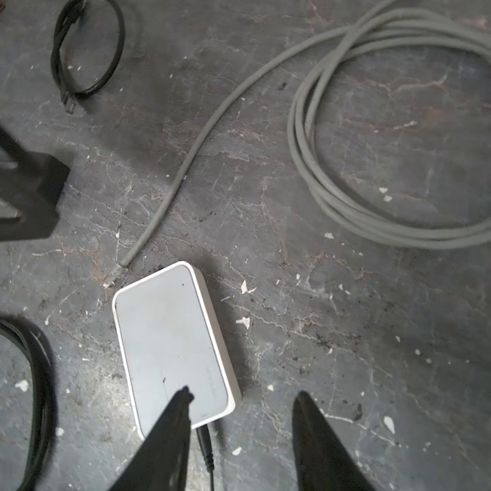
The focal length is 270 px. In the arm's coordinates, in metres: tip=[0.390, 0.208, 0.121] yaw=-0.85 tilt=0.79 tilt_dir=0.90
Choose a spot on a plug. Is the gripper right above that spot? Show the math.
Plug: pixel (116, 274)
Where the gripper would land: (267, 369)
Error right in the image ~ -0.128 m
Error up in the image ~ 0.071 m
Image right, in the arm's axes = (cos(yaw), sin(yaw)) = (cos(-0.85), sin(-0.85)) = (0.660, -0.751)
Image up, in the arm's axes = (-sin(yaw), cos(yaw)) = (0.751, 0.660)
Move = error right * image right + error up * image up = -0.128 * (0.660, -0.751) + 0.071 * (0.751, 0.660) = (-0.031, 0.143) m
Target = tip + move = (0.390, 0.208) + (-0.031, 0.143) = (0.359, 0.351) m
Length of the move = sqrt((-0.031)**2 + 0.143**2) = 0.146 m
Lined up (within 0.02 m)? 0.146 >= 0.02, so no
